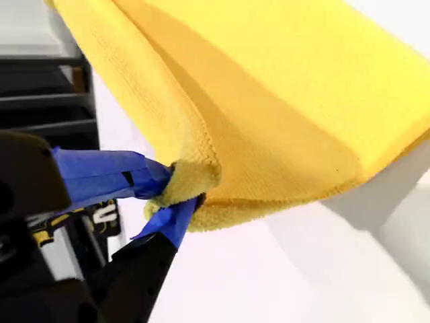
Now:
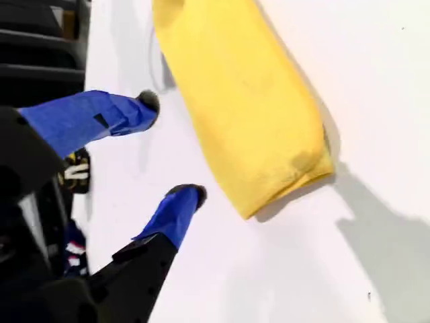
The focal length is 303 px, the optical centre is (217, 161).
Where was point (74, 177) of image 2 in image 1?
[103, 220]
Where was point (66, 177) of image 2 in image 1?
[95, 221]
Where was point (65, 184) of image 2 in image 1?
[96, 229]
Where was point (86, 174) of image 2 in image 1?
[115, 216]
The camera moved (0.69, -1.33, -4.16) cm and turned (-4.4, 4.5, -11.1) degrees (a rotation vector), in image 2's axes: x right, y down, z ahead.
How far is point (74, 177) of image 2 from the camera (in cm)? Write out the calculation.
In image 1: (103, 220)
Lens distortion: small
Without the rotation = (103, 220) rotated by (4.4, -4.5, 11.1) degrees = (69, 172)
Disparity in x = 69 - 74 = -5 px, too small to triangulate
Estimated depth ≈ 84.5 cm
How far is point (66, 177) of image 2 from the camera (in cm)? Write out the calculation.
In image 1: (95, 221)
Lens distortion: small
Without the rotation = (95, 221) rotated by (4.4, -4.5, 11.1) degrees = (60, 172)
Disparity in x = 60 - 66 = -6 px, too small to triangulate
Estimated depth ≈ 84.8 cm
